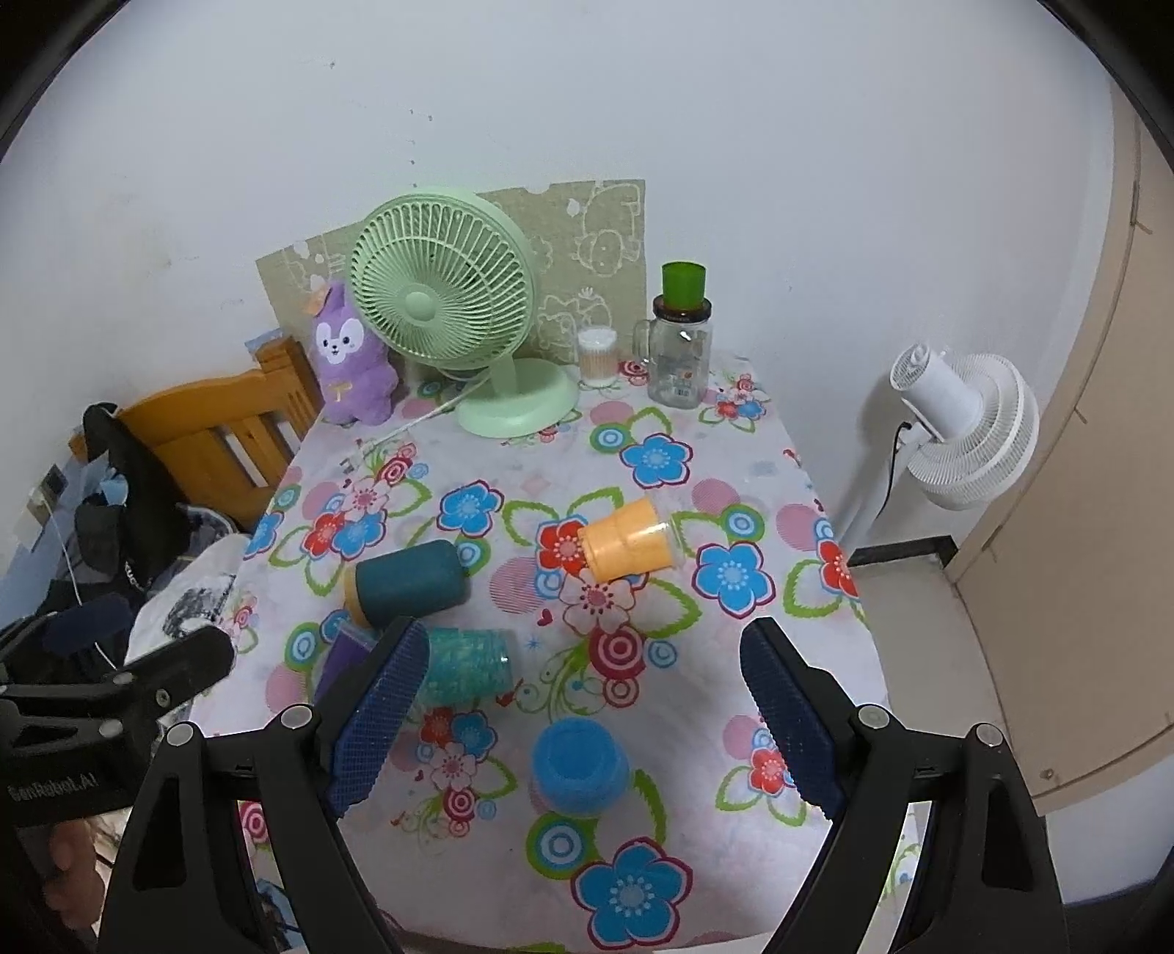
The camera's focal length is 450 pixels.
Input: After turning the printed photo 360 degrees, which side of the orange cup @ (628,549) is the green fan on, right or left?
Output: Left
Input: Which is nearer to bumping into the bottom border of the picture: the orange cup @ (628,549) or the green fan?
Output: The orange cup
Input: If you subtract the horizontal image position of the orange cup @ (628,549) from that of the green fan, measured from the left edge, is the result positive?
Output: No
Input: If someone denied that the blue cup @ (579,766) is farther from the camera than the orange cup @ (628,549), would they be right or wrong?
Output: Right
